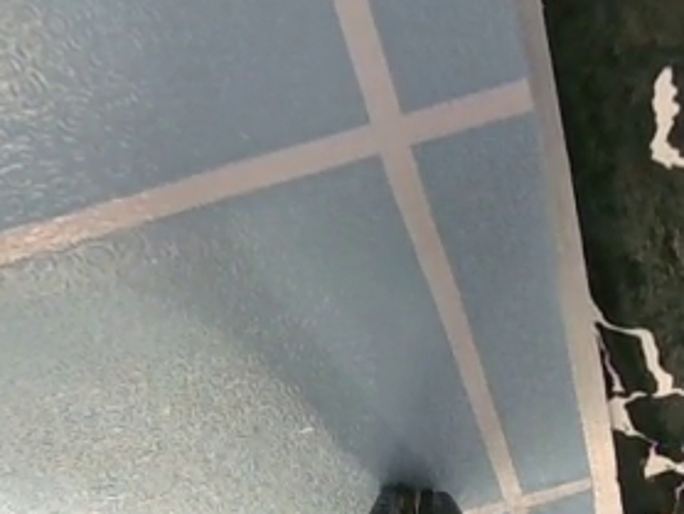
Prompt: The spot at <97, 419> and the spot at <279, 141>: which of them is farther from the lens? Reply in plain English.
Response: The farther one is the spot at <97, 419>.

Prompt: Can you tell how far the spot at <426, 193> is from the camera? Measure in centimetres. Roughly is fine. Reply in plain English.
Response: About 10 centimeters.

Prompt: For this image, determine the depth of the spot at <503, 409>. Measure in centimetres. Roughly is fine. Reply in plain English.
Response: 13 centimeters from the camera.

